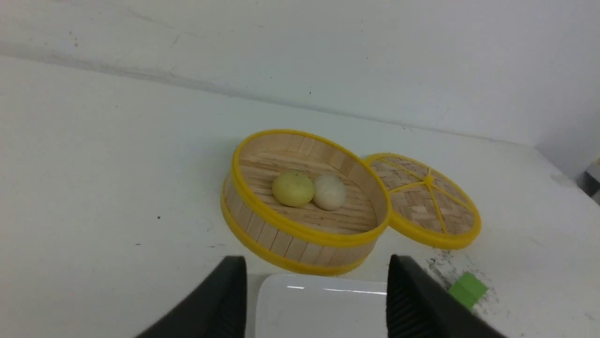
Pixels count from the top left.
[request] For this photo, is the spot at pixel (x=459, y=126) or the spot at pixel (x=349, y=262) closer to the camera?
[reply] the spot at pixel (x=349, y=262)
[request] How far back from the lens is the spot at pixel (x=251, y=181)? A rough figure will do.
[reply] 57cm
[request] Which one's further back, the spot at pixel (x=482, y=267) or the spot at pixel (x=465, y=127)?
[reply] the spot at pixel (x=465, y=127)
[request] distance from camera to the spot at pixel (x=564, y=43)? A rough figure will do.
[reply] 95cm
[request] What is the Euclidean distance between the spot at pixel (x=482, y=267) and the spot at pixel (x=564, y=43)? A rough figure will do.
[reply] 61cm
[request] What's the distance to the spot at pixel (x=468, y=169) from the camera position? A rough figure will do.
[reply] 91cm
